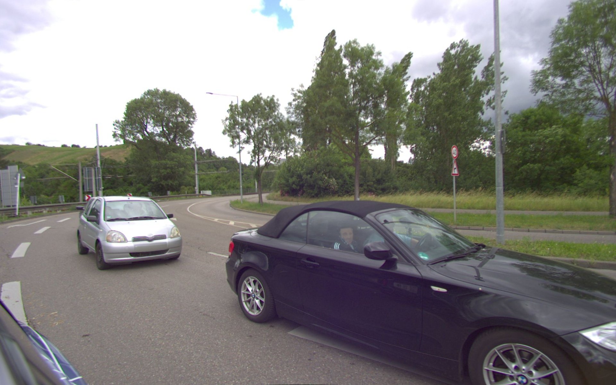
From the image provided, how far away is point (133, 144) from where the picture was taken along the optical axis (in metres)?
71.0

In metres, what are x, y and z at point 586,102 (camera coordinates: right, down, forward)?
(12.73, -3.86, 14.38)

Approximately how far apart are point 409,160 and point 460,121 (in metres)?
8.86

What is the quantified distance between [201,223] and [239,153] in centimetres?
1177

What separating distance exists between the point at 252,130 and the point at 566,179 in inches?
1362

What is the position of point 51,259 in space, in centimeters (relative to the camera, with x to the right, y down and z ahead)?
(-628, 165, 799)

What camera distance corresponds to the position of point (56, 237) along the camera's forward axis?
12489mm

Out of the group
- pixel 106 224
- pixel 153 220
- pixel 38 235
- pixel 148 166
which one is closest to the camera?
pixel 106 224

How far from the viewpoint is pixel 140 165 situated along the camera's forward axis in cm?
7722

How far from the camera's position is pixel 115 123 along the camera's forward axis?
233 ft

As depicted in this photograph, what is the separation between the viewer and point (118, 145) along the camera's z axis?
7204 cm

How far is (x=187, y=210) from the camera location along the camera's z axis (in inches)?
1188

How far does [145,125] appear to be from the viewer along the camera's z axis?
69.3 meters

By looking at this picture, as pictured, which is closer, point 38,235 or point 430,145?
point 38,235

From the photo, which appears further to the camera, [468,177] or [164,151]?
[164,151]

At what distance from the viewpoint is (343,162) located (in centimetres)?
3608

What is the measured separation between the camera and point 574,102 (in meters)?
15.7

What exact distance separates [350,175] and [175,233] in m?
28.5

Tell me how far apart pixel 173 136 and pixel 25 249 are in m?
71.2

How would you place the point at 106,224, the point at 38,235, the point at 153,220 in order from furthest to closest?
the point at 38,235
the point at 153,220
the point at 106,224

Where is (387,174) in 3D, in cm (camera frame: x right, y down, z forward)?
(914, -176, 3468)

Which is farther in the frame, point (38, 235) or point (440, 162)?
point (440, 162)

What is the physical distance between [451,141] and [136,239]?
127ft
